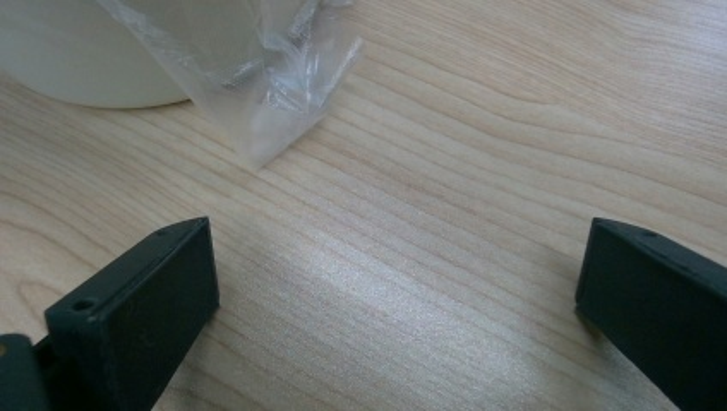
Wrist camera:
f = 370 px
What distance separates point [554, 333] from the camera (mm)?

Maybe 99 mm.

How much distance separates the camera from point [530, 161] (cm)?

Close to 12.2 cm.

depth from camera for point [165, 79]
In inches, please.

It's 4.8 in away.

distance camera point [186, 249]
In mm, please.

Point [186, 249] sits about 71 mm away.

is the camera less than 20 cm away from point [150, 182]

Yes.

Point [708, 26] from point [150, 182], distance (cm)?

About 22.0 cm apart.

